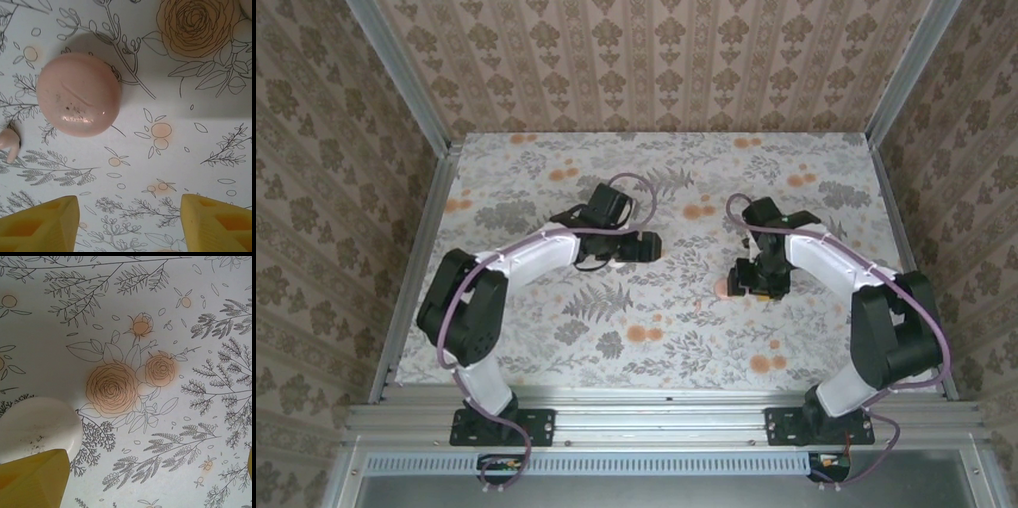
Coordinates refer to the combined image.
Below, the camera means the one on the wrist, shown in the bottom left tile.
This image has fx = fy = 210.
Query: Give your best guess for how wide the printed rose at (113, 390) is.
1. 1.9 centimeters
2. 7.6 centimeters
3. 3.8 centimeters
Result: 3. 3.8 centimeters
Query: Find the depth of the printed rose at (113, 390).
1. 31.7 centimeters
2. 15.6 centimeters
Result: 2. 15.6 centimeters
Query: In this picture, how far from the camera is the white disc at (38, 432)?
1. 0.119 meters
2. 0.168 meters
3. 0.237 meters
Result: 1. 0.119 meters
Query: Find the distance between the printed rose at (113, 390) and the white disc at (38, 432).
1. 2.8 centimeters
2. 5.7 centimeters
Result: 2. 5.7 centimeters
